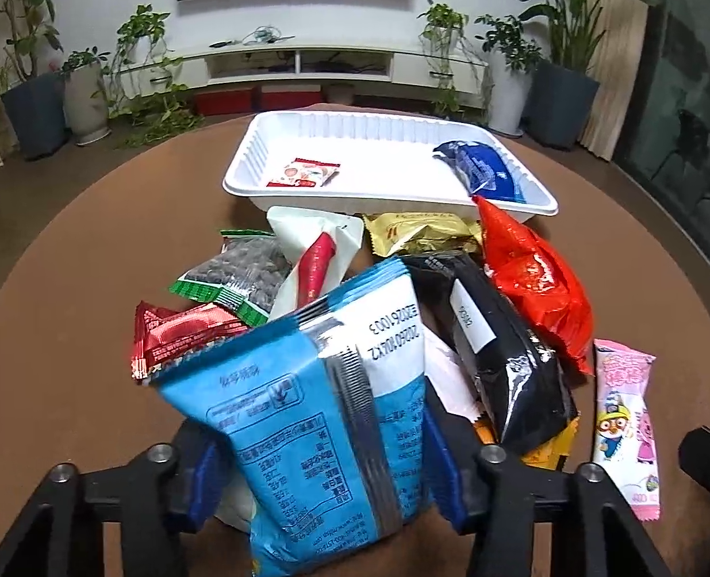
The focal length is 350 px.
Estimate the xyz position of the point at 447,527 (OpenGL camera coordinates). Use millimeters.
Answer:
(40, -98, -119)

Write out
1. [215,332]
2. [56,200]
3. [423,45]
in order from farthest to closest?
[423,45], [56,200], [215,332]

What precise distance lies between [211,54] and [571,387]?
1.88m

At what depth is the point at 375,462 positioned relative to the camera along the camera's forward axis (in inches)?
3.66

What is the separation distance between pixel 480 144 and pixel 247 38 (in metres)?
1.77

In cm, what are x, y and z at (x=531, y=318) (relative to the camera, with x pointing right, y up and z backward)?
(8.4, -1.4, -15.4)

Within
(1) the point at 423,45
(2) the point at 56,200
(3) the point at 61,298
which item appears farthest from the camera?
(1) the point at 423,45

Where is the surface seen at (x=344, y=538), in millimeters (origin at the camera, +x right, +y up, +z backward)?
(-2, -79, -92)

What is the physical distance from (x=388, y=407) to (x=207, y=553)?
9.7 cm

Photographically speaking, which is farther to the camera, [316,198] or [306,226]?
[316,198]

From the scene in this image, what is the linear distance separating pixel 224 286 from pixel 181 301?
45mm

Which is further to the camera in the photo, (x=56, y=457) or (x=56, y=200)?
(x=56, y=200)

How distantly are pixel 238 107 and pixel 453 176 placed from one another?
1.73m

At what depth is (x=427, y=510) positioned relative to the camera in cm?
12.5

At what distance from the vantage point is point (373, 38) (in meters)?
1.59

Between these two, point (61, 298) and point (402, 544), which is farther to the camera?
point (61, 298)

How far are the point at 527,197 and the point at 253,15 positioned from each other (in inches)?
75.11

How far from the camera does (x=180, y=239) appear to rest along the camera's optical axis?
0.776 feet

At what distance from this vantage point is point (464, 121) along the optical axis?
5.469 ft

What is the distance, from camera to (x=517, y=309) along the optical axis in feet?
0.53

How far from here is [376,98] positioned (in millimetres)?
1780

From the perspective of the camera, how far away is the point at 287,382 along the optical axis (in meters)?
0.08

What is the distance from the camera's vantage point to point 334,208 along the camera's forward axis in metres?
0.24
